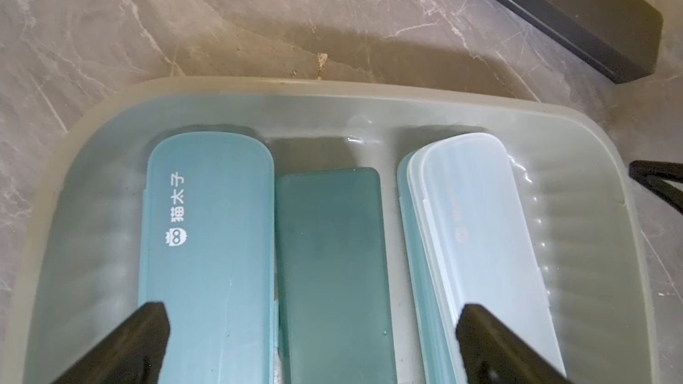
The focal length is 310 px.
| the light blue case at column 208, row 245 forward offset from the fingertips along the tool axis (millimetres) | 72 |
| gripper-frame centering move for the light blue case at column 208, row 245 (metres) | 0.056 to the left, then 0.039 down |
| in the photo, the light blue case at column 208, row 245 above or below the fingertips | above |
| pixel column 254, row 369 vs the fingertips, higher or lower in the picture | lower |
